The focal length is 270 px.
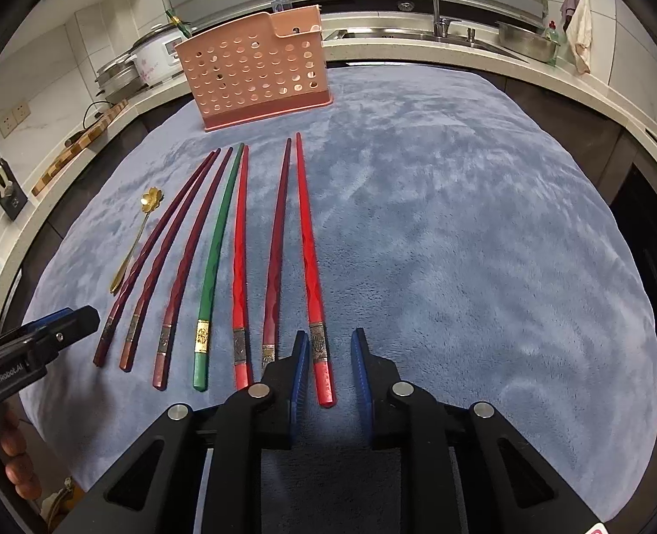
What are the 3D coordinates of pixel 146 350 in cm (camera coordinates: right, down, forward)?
(-11.5, 5.2, 13.4)

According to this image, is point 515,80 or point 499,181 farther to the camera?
point 515,80

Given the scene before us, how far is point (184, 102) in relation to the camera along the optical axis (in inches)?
21.55

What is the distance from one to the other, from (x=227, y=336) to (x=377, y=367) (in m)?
0.08

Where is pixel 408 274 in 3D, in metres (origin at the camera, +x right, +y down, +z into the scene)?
(0.042, 0.004, 0.137)

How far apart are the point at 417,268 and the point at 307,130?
19.1cm

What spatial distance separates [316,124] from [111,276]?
249mm

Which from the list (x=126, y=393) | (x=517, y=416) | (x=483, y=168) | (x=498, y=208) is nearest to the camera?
(x=517, y=416)

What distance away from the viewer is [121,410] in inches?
4.39

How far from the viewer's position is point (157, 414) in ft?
0.36

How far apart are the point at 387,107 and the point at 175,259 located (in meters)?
0.26

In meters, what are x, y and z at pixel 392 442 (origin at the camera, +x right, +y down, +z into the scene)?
(0.018, 0.050, 0.063)

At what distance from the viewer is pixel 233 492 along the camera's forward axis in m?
0.04

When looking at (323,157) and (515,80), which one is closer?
(323,157)

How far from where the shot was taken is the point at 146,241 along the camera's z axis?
0.634 feet

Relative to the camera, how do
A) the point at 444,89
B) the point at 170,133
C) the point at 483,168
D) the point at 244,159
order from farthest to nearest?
the point at 170,133, the point at 444,89, the point at 244,159, the point at 483,168

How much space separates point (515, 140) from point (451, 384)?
0.25 m

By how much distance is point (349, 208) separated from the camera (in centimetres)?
17.3

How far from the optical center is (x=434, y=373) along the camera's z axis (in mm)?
107

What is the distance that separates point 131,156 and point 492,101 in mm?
603

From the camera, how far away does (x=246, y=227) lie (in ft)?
0.58

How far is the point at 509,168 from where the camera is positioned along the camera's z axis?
0.18 meters

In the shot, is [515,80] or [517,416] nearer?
[517,416]
